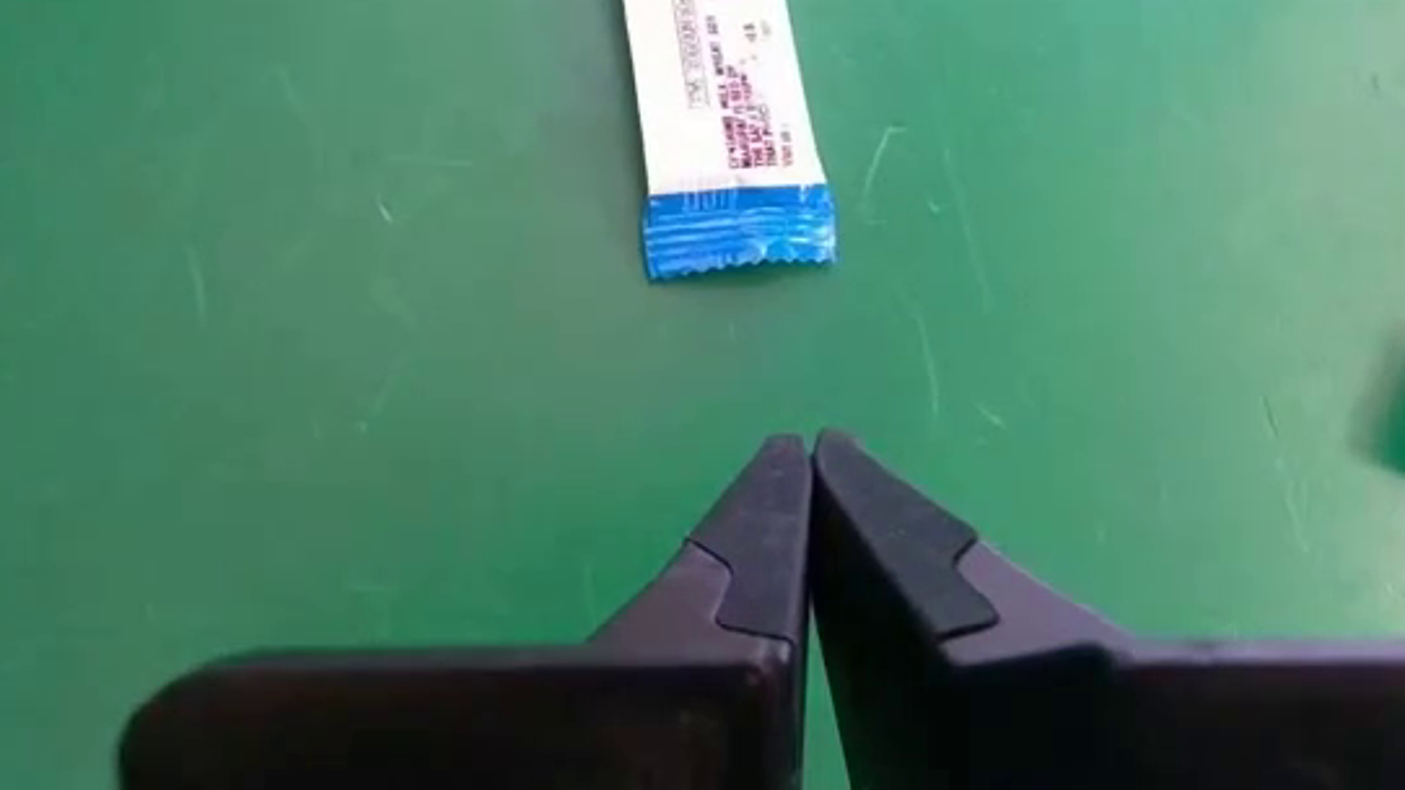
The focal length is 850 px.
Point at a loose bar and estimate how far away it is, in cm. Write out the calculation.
Location: (719, 50)
Edges: (634, 69), (794, 52)
Size in the image = √((794 - 634)² + (69 - 52)²) = 161 px
Physical size ≈ 2.8 cm
Distance = focal length · physical size / size in the image = 850 · 2.8 / 161 = 14.8 cm
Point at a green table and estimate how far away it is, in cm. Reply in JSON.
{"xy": [281, 247], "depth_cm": 13.3}
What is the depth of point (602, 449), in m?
0.135
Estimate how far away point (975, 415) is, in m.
0.147
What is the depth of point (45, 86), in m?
0.132
